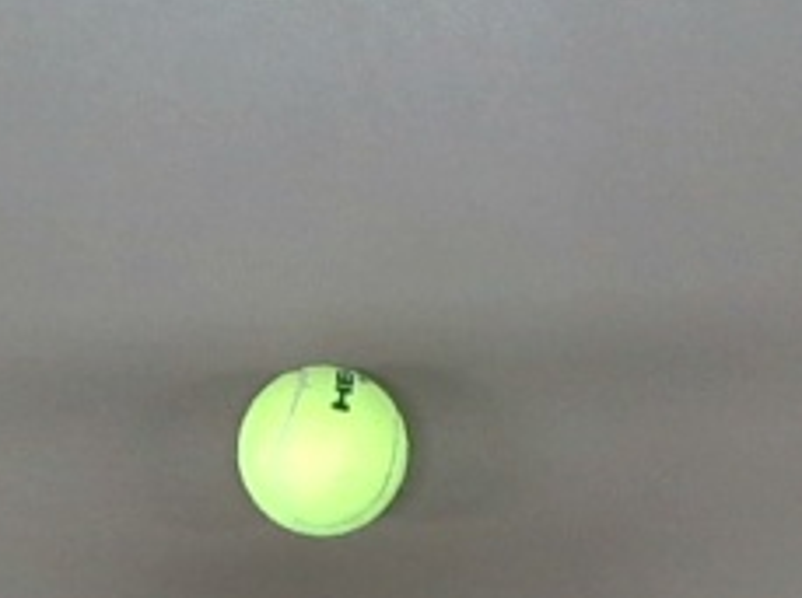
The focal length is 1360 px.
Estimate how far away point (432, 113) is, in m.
0.538
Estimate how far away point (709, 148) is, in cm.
54.1
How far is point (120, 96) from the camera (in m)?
0.535
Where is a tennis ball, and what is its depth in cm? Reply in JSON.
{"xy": [327, 438], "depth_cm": 49.4}
